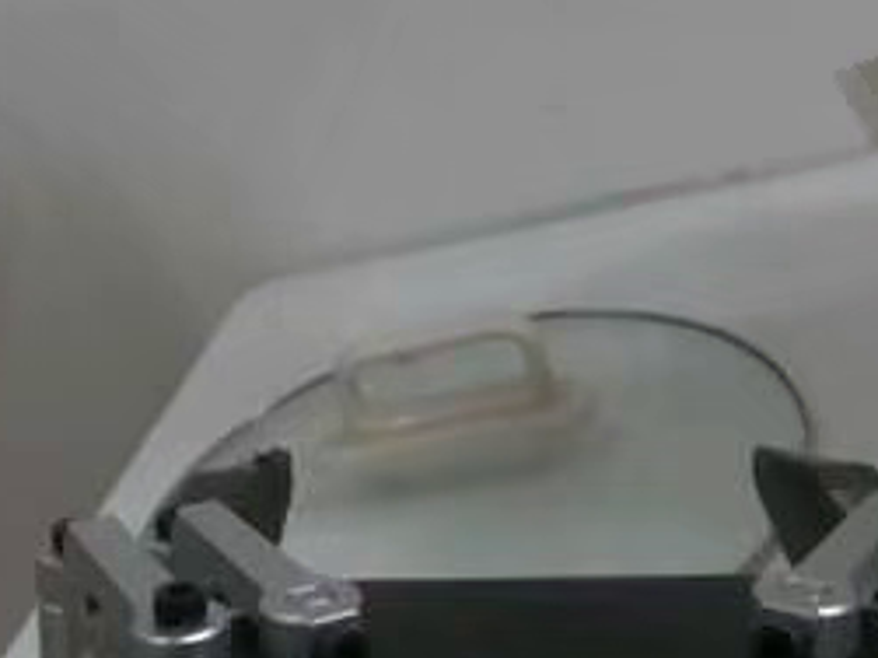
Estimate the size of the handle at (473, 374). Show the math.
Real size ≈ 8.5 cm
Edge pixels: (344, 401), (547, 360)
Size in pixels = √((547 − 344)² + (401 − 360)²) = 207 px
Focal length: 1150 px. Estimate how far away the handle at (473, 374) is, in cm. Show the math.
Distance from the camera = focal length × real size / size in pixels = 1150 × 8.5 / 207 = 47.2 cm
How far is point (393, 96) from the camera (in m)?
0.752
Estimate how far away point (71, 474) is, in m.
0.863
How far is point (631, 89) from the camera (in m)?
0.736
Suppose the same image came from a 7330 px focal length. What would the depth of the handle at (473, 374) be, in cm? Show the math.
Distance from the camera = focal length × real size / size in pixels = 7330 × 8.5 / 207 = 301.0 cm
